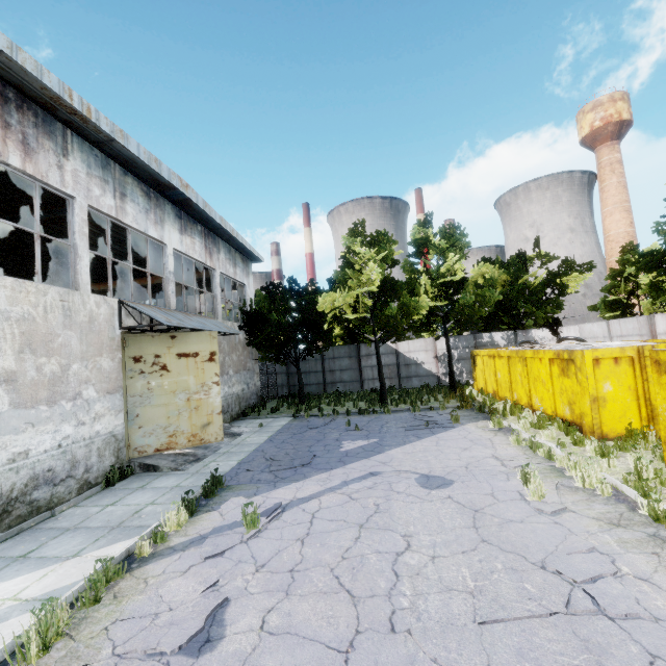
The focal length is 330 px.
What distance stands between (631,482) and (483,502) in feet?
8.99

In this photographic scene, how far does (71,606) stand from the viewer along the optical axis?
454 centimetres

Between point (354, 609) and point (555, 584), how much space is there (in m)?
2.56

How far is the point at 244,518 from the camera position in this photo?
6.00 m

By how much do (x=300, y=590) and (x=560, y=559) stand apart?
3605 millimetres

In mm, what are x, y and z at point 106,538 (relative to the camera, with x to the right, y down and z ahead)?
(-4288, 3894, 6309)

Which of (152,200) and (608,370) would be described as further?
(152,200)

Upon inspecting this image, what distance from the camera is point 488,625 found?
11.9 ft

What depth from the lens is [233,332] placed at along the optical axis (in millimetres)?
14992

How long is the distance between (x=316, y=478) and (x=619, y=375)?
9.05m

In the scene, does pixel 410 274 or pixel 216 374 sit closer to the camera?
pixel 216 374

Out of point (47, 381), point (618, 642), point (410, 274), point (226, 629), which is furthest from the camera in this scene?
point (410, 274)

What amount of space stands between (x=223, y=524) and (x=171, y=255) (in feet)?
35.5

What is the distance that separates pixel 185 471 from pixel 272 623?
7007 mm

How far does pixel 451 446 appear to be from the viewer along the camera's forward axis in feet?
33.4

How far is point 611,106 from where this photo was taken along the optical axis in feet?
182

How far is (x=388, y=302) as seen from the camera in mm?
19141

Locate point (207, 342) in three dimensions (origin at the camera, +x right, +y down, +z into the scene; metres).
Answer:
(-4.38, 0.35, 11.64)

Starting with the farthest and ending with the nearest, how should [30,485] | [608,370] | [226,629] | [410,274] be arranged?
1. [410,274]
2. [608,370]
3. [30,485]
4. [226,629]

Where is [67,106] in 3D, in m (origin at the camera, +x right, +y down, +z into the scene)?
(-6.83, -5.81, 8.55)

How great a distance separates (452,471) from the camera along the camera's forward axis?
26.9 feet

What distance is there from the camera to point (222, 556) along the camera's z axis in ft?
17.8

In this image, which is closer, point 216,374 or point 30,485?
point 30,485
